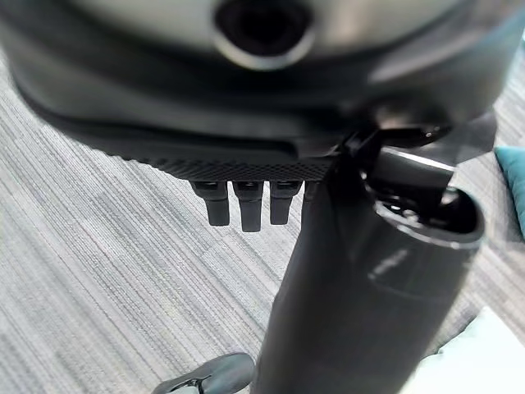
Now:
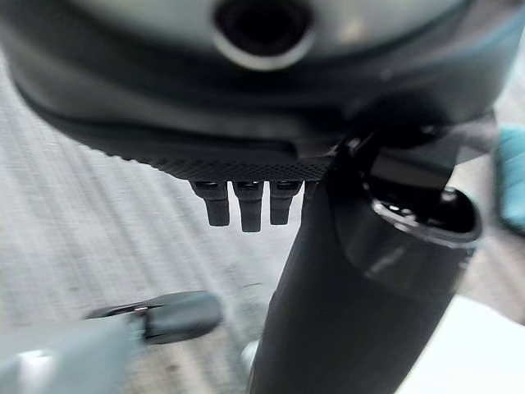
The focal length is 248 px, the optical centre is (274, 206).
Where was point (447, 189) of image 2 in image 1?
on the gripper
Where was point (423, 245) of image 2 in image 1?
on the gripper
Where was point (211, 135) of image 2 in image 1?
on the gripper
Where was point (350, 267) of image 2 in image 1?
on the gripper
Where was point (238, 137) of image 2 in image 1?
on the gripper
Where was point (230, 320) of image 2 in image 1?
hidden
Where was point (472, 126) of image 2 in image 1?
moved
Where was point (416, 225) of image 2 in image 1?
on the gripper
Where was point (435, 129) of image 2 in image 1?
on the gripper
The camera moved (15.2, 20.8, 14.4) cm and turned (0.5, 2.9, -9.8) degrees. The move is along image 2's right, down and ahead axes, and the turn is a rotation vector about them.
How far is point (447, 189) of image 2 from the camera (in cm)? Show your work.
Match in image 1: it moves with the camera, so can't triangulate
Depth by eye ≈ 7.1 cm
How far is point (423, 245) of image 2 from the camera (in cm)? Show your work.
Match in image 1: it moves with the camera, so can't triangulate
Depth by eye ≈ 6.2 cm
